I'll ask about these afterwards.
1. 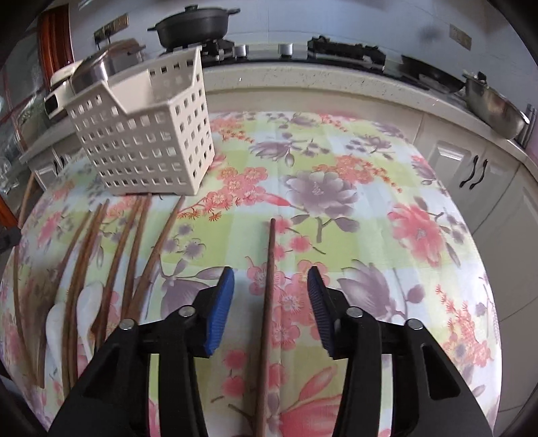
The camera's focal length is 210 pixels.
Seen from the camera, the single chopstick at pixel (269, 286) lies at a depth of 149 mm.
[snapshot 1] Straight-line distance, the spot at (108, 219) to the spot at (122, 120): 124 mm.
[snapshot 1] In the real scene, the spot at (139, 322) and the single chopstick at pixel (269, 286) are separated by 109 mm, point to point.
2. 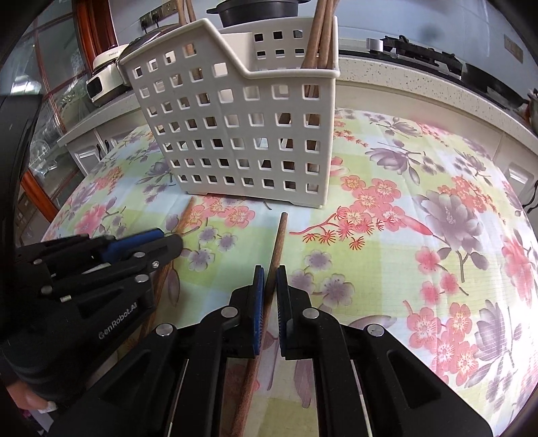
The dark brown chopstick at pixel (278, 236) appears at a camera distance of 151 mm.
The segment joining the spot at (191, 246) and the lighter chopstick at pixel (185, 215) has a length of 38 mm.
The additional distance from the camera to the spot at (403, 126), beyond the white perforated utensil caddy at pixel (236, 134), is 127 mm.
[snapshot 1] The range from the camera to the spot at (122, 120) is 136 mm.
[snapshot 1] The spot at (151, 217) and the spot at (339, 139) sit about 279 mm from each other.
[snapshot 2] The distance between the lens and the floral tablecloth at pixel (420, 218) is 146 mm.
